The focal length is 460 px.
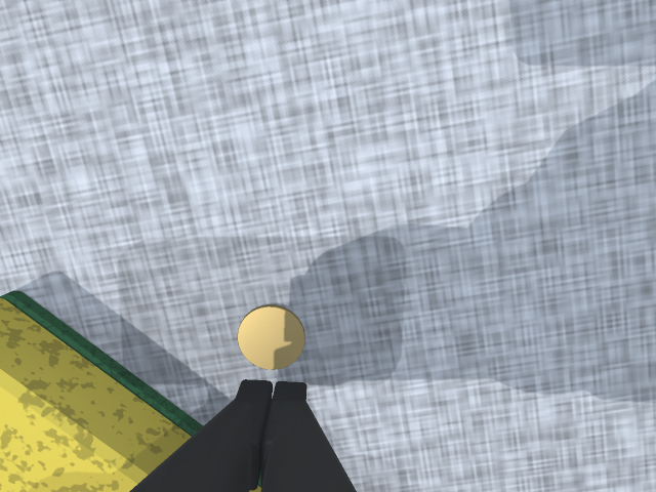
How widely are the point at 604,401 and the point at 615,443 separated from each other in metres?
0.015

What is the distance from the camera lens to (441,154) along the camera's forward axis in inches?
4.85

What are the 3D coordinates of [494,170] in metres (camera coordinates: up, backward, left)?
(0.020, -0.124, -0.044)

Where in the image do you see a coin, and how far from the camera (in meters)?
(271, 336), 0.134 meters

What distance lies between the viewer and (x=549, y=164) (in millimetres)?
123

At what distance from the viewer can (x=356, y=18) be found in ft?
0.384

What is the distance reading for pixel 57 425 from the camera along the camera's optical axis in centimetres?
11.0

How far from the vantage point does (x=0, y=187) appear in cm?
12.9

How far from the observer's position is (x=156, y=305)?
13.5 centimetres

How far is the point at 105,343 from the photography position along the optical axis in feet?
0.453

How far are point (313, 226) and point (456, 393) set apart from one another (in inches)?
2.58

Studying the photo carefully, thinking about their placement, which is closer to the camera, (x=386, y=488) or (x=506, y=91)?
(x=506, y=91)

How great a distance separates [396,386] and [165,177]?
89 mm

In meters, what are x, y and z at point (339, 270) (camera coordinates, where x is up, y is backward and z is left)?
(-0.007, -0.131, -0.003)

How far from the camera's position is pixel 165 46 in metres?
0.120

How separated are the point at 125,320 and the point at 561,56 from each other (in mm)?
139

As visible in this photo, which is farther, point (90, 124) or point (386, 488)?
point (386, 488)
